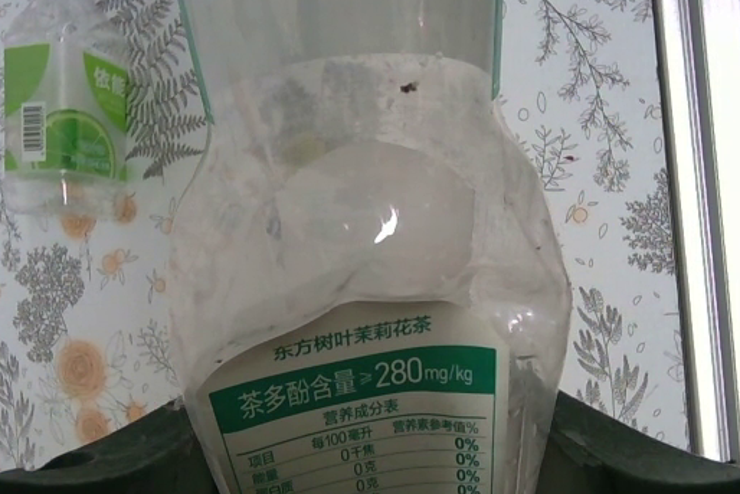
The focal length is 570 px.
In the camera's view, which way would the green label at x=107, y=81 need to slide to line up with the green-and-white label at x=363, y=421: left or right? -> right
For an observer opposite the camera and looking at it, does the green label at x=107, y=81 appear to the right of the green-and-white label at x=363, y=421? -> yes
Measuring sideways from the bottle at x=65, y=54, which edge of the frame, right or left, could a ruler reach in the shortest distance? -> left
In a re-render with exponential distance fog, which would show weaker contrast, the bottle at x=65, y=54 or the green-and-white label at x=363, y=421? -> the bottle
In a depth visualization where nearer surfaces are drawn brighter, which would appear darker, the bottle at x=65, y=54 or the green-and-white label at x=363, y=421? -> the bottle
